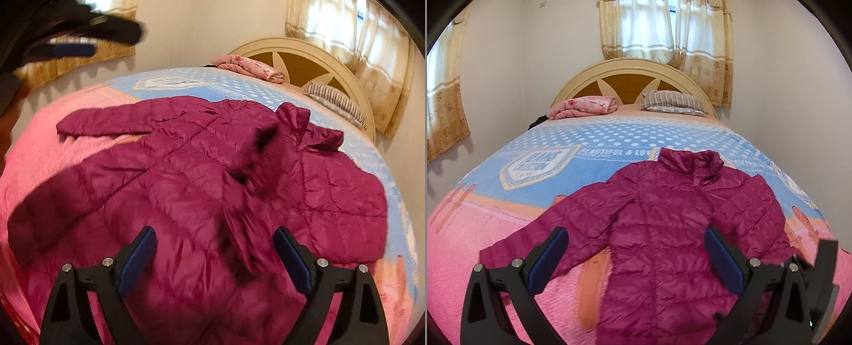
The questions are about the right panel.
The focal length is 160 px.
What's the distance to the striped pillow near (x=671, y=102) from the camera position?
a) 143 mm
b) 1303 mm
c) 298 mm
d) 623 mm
b
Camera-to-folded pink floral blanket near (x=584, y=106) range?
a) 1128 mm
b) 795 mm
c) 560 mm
a
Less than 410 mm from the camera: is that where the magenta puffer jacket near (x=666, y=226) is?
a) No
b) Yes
b
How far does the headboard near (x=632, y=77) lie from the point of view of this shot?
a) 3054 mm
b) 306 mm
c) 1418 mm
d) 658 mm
c
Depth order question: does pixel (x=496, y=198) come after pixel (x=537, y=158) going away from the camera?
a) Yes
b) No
b
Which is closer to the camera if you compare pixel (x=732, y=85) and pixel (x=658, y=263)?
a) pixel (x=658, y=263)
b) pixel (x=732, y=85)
a
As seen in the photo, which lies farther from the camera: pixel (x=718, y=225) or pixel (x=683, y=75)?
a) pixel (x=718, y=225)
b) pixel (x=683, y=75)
b
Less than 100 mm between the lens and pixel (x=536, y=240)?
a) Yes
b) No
b
